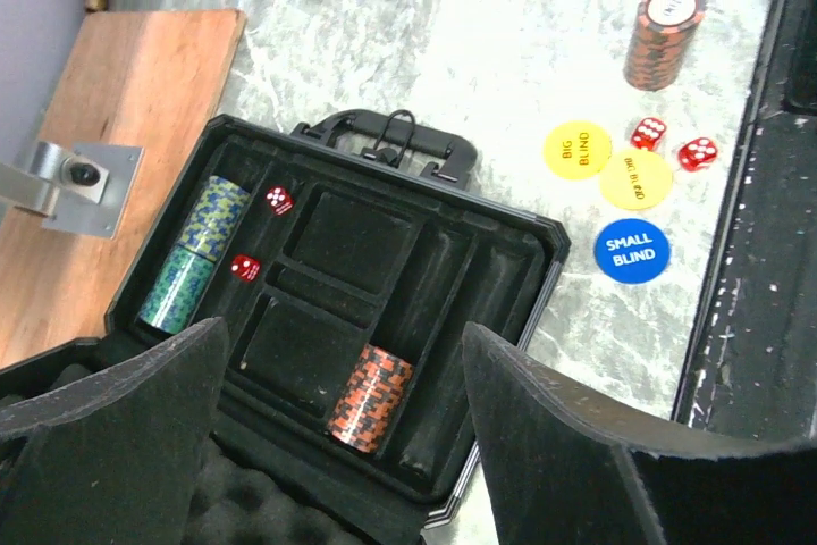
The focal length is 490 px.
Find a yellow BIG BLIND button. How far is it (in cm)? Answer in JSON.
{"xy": [579, 141], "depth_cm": 38.2}
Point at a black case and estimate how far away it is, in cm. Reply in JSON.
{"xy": [398, 260], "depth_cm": 37.6}
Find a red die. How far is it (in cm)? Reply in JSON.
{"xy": [699, 152], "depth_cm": 34.3}
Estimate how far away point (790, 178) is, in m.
0.335
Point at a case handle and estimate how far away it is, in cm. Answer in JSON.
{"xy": [395, 131], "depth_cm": 41.3}
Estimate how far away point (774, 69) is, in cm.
35.5
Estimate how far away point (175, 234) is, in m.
0.433
